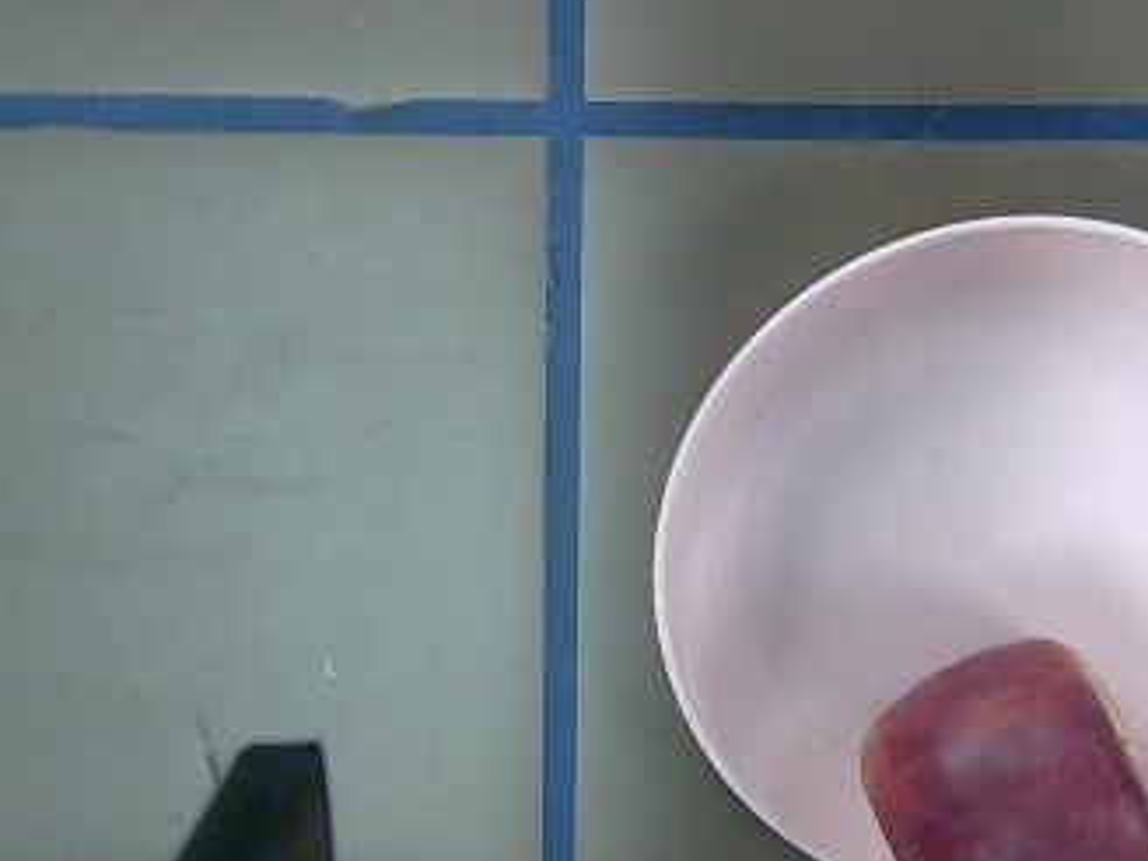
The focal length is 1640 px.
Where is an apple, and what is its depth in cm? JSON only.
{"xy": [1009, 796], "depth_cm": 41.3}
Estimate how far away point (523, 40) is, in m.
0.440
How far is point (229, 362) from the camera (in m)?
0.459
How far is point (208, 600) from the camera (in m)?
0.474
